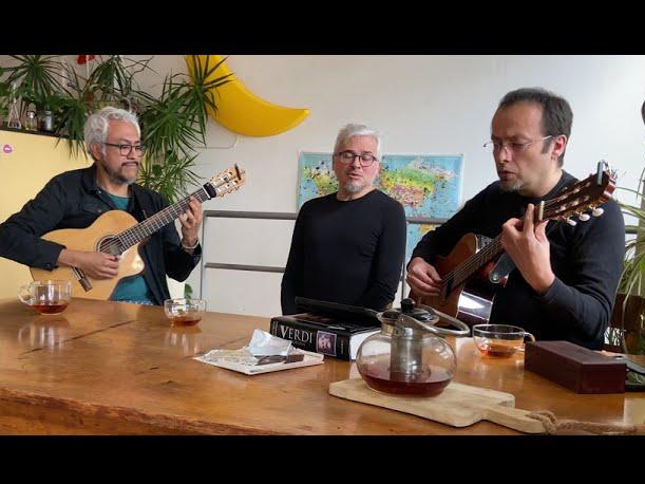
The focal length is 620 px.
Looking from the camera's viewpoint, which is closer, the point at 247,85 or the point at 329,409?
the point at 329,409

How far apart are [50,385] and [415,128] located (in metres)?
3.73

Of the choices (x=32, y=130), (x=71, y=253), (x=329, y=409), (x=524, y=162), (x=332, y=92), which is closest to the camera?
(x=329, y=409)

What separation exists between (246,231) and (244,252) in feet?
0.55

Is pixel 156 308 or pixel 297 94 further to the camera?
pixel 297 94

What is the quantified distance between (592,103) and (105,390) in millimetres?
3885

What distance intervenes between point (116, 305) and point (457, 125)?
9.95ft

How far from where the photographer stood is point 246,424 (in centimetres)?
102

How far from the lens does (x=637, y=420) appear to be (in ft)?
3.56

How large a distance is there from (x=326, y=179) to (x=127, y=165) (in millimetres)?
2087

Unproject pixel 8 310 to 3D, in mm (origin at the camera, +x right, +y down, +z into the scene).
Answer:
(-1034, 225, 2033)

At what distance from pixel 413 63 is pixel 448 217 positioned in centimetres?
116

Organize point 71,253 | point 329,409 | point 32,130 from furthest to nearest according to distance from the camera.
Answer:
point 32,130
point 71,253
point 329,409

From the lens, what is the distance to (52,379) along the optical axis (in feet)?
4.16

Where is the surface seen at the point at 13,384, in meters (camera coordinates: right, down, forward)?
(-0.62, 0.28, 1.23)

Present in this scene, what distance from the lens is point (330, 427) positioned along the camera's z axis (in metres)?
1.02

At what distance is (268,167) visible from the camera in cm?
499

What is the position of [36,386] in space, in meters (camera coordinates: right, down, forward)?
(-0.57, 0.29, 1.22)

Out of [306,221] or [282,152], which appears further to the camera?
[282,152]

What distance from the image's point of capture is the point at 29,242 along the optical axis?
2.68 meters

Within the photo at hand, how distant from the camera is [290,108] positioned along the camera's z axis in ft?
16.0

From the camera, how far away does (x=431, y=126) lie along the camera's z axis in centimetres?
452

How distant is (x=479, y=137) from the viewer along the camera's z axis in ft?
14.3
